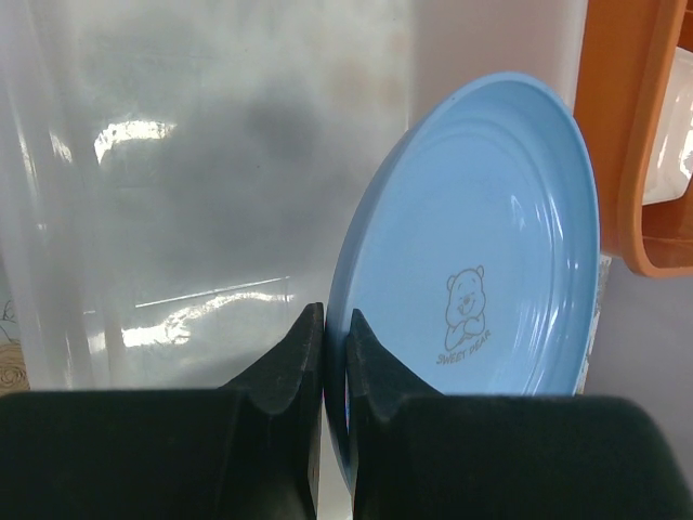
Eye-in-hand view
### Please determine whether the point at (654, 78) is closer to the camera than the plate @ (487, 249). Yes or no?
No.

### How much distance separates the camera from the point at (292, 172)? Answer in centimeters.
30.8 cm.

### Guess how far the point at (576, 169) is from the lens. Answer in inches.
The point at (576, 169) sits about 8.4 in away.

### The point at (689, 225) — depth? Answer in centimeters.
Somewhere near 50.9 cm.

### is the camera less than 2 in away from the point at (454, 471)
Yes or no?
Yes.

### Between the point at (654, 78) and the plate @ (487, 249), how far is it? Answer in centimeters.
I get 16.2 cm.

